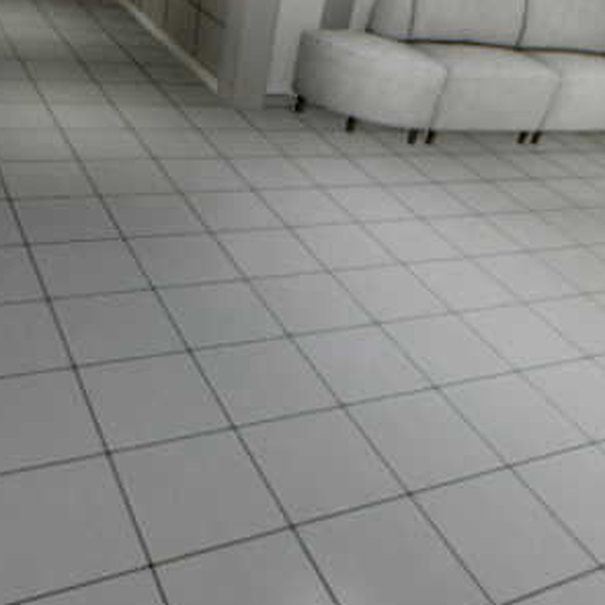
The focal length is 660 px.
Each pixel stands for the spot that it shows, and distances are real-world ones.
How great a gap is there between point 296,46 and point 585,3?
2.85m

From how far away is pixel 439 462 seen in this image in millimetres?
2583

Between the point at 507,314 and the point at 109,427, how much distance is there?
2.29 meters

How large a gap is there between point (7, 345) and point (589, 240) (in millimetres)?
3883

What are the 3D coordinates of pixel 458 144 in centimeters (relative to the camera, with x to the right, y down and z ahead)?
(130, -128, 601)

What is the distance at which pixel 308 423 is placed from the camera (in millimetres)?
2614

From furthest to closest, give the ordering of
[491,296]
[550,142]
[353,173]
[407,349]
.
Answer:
[550,142]
[353,173]
[491,296]
[407,349]

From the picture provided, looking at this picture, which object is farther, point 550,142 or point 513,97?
point 550,142

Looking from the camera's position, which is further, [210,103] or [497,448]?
[210,103]

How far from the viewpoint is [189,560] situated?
1.95m

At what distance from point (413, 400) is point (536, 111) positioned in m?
4.09

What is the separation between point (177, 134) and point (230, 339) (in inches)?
96.8

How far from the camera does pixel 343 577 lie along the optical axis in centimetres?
202

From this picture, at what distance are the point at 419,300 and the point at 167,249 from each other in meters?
1.38

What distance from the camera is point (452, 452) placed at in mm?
2652

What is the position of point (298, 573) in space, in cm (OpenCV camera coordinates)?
(-1, 87, 200)

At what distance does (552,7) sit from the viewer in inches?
256

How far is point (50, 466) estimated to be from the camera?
2.14 m

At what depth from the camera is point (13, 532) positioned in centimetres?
189

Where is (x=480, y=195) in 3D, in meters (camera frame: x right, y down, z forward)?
(1.28, -0.73, 5.11)

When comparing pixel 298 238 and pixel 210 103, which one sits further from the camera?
pixel 210 103

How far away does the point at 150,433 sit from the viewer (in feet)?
7.80

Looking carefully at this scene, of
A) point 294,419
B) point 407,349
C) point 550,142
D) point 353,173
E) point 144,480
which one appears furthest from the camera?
point 550,142
